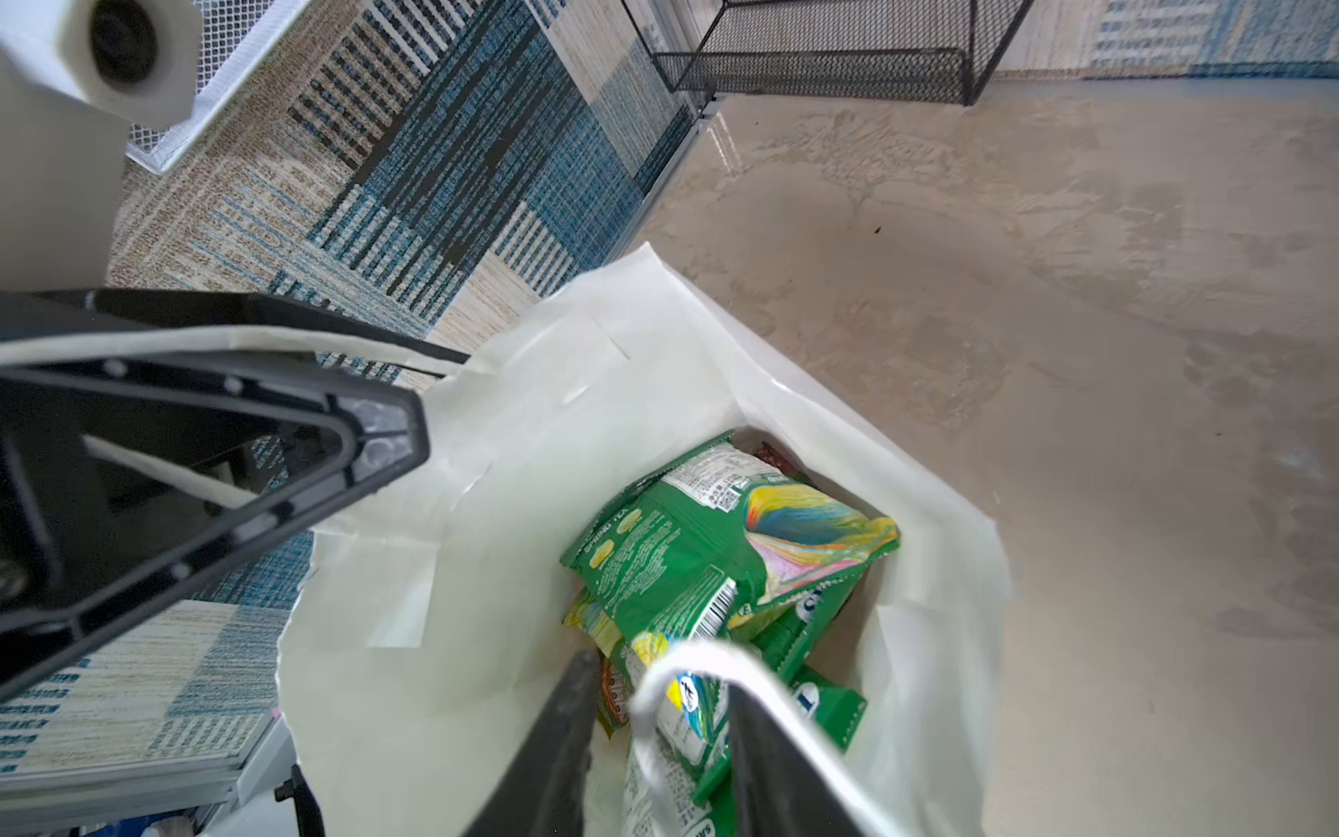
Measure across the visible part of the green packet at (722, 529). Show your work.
Actual size ≈ 8.3 cm
Opposite edges: (685, 454), (762, 610)
Apparent size = √((762 - 685)² + (610 - 454)²) = 174 px
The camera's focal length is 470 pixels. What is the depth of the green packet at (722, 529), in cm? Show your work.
Distance from the camera = focal length × actual size / apparent size = 470 × 8.3 / 174 = 22.4 cm
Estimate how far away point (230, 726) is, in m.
0.558
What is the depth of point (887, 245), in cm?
42.6
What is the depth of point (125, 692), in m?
0.476
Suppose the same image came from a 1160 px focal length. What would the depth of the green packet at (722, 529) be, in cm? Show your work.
Distance from the camera = focal length × actual size / apparent size = 1160 × 8.3 / 174 = 55.3 cm
